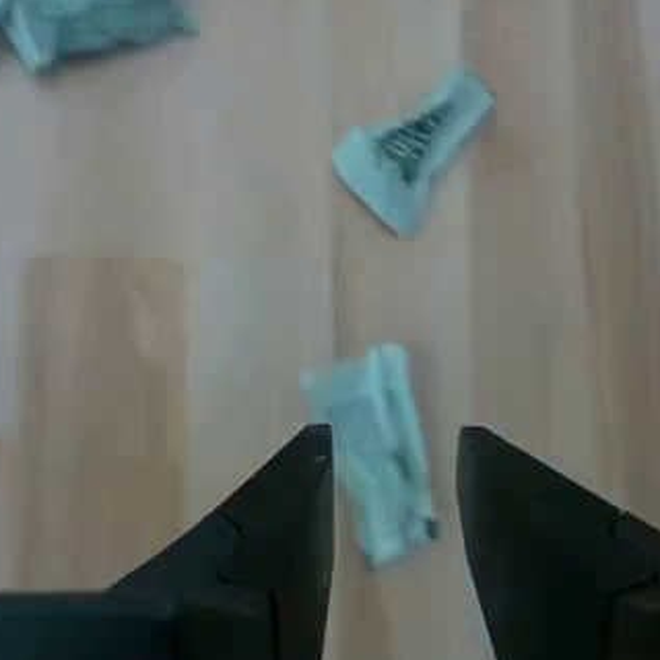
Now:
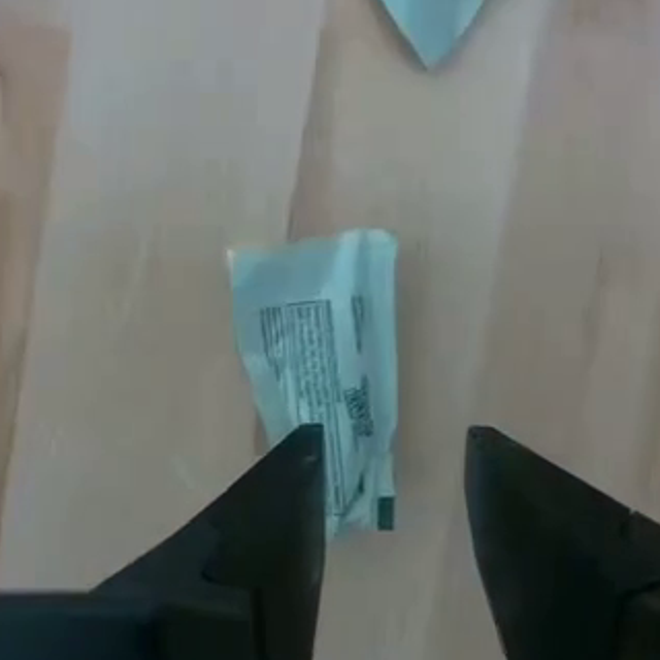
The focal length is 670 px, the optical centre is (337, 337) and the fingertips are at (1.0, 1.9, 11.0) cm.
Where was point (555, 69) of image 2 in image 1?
[482, 217]
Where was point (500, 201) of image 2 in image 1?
[465, 308]
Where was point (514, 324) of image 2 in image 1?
[492, 387]
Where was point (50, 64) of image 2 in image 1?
[176, 285]
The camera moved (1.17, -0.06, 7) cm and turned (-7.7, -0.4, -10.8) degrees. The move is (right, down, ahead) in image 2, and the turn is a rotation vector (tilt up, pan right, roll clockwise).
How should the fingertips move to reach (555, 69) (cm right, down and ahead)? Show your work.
In image 1: (482, 217)
Lens distortion: small
Corrected for the turn = (482, 217) rotated by (7.7, 0.4, 10.8) degrees = (521, 153)
Parallax in y = 153 - 69 = 84 px
Pixels from centre = 153 - 337 = -184 px
Depth = (focal length * move down - pixels from centre * move ahead) / parallax = (670 * (-0.06) - (-184) * 7) / 84 = (-40.2 - (-1288)) / 84 = 1247.8 / 84 = 14.9 cm
Right of the camera = (x - centre x) * depth / focal length = (555 - 337) * 14.9 / 670 = 4.8 cm
Down from the camera = (y - centre y) * depth / focal length = (69 - 337) * 14.9 / 670 = -6.0 cm
Offset = (right, down, depth) - fingertips = (4.8, -6.0, 14.9) - (1.0, 1.9, 11.0) = (3.8, -7.9, 3.9) cm
Is that point where the fingertips would close? no
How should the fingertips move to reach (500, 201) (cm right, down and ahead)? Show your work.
In image 1: (465, 308)
Lens distortion: small
Corrected for the turn = (465, 308) rotated by (7.7, 0.4, 10.8) degrees = (483, 243)
Parallax in y = 243 - 201 = 42 px
Pixels from centre = 243 - 337 = -94 px
Depth = (focal length * move down - pixels from centre * move ahead) / parallax = (670 * (-0.06) - (-94) * 7) / 42 = (-40.2 - (-658)) / 42 = 617.8 / 42 = 14.7 cm
Right of the camera = (x - centre x) * depth / focal length = (500 - 337) * 14.7 / 670 = 3.6 cm
Down from the camera = (y - centre y) * depth / focal length = (201 - 337) * 14.7 / 670 = -3.0 cm
Offset = (right, down, depth) - fingertips = (3.6, -3.0, 14.7) - (1.0, 1.9, 11.0) = (2.6, -4.9, 3.7) cm
Is that point where the fingertips would close? no
